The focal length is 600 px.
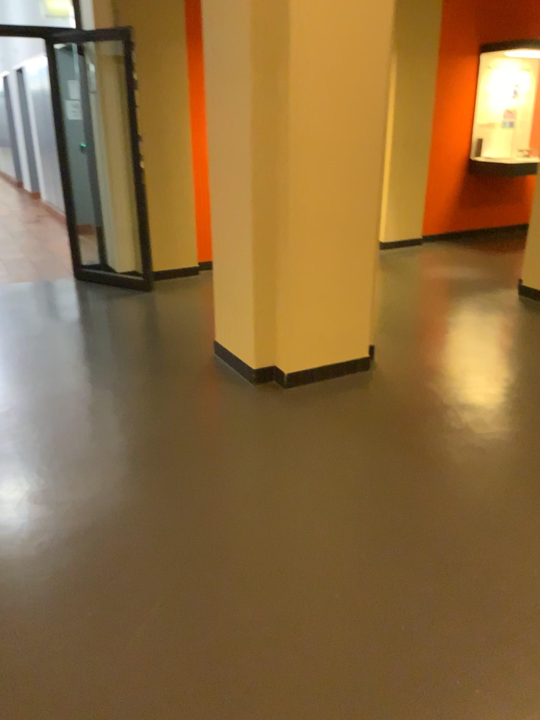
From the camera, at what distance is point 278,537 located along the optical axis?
2137 mm

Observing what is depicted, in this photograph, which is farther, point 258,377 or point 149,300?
point 149,300

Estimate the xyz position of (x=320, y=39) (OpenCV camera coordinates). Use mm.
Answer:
(237, -1429, 2750)

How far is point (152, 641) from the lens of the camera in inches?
67.4

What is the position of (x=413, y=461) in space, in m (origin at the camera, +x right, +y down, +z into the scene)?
(0.63, 0.47, 2.61)

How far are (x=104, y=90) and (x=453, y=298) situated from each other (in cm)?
323

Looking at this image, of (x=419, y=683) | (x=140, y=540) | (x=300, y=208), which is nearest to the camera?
(x=419, y=683)

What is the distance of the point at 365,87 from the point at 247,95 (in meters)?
0.58

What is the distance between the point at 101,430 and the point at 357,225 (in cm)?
167

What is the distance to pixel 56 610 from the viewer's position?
1.82m

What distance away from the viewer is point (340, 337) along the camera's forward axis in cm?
339

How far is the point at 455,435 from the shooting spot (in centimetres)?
281

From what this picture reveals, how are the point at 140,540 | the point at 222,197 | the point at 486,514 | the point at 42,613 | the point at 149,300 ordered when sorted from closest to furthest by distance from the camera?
the point at 42,613 → the point at 140,540 → the point at 486,514 → the point at 222,197 → the point at 149,300

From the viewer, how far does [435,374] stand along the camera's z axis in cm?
347

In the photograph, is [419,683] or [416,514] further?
[416,514]

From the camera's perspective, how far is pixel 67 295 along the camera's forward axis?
196 inches

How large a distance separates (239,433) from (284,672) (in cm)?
133

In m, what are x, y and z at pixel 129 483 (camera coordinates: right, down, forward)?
(-0.57, 0.54, 2.45)

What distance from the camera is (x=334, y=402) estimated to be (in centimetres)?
314

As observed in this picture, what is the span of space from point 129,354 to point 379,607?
7.93 feet

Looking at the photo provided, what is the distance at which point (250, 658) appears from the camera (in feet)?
5.43

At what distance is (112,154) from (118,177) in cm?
17
